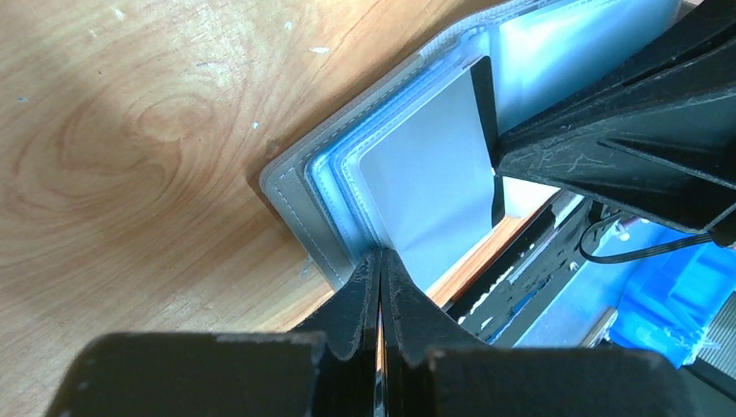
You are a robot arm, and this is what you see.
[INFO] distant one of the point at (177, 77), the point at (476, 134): The point at (476, 134)
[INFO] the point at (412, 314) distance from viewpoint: 8.7 cm
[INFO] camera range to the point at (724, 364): 340.7 cm
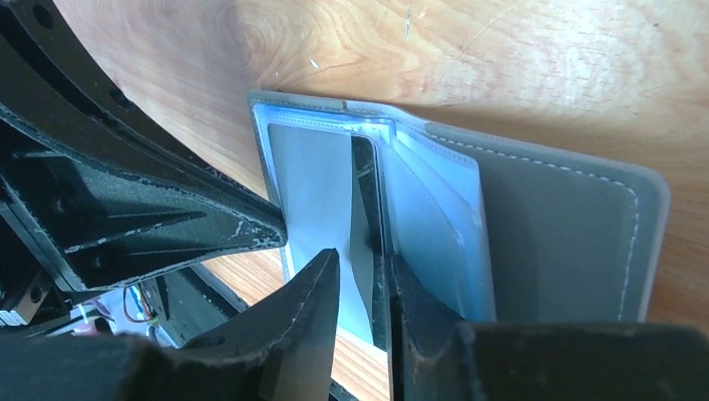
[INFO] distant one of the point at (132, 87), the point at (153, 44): The point at (132, 87)
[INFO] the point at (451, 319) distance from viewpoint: 8.6 cm
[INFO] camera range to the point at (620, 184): 9.1 cm
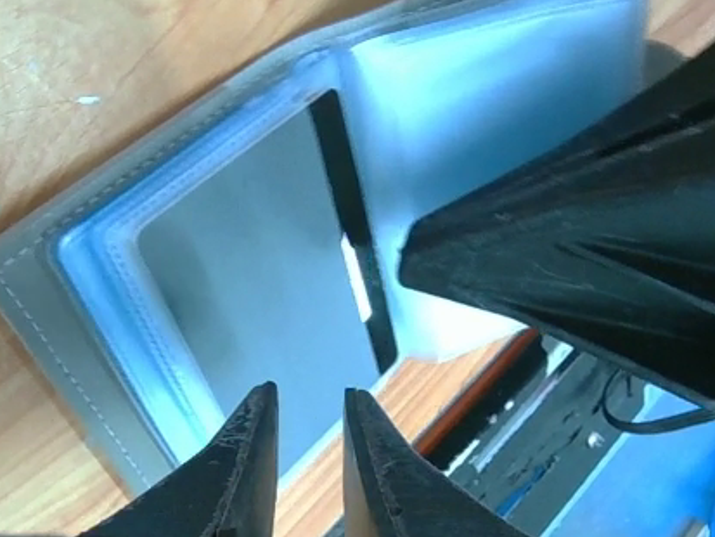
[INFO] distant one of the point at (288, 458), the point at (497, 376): The point at (497, 376)
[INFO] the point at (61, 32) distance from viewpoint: 12.2 cm
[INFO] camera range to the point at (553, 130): 17.5 cm
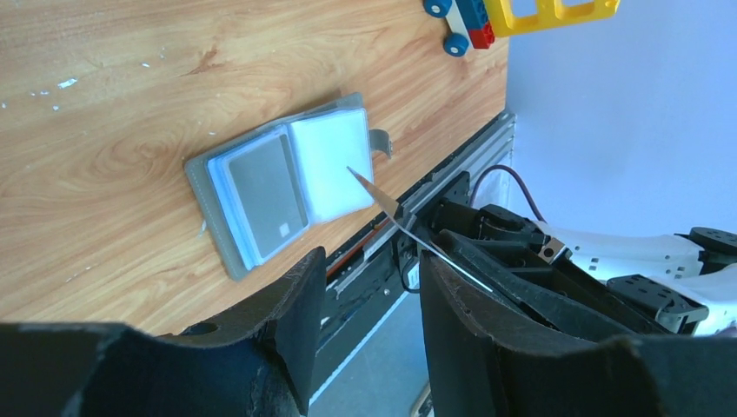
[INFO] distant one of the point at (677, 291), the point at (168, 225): The point at (677, 291)
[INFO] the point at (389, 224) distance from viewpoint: 46.2 cm
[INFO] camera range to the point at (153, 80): 21.1 cm
